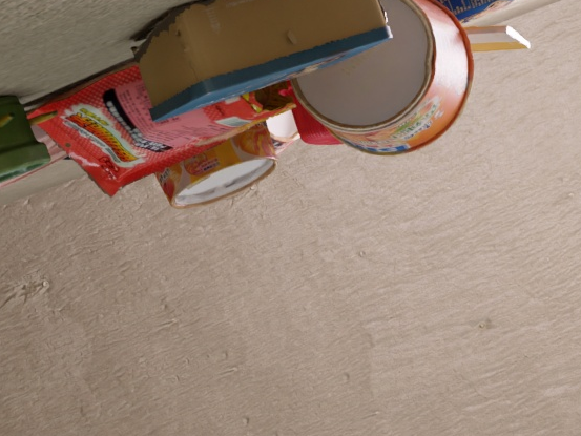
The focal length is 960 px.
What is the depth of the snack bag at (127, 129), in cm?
79.8
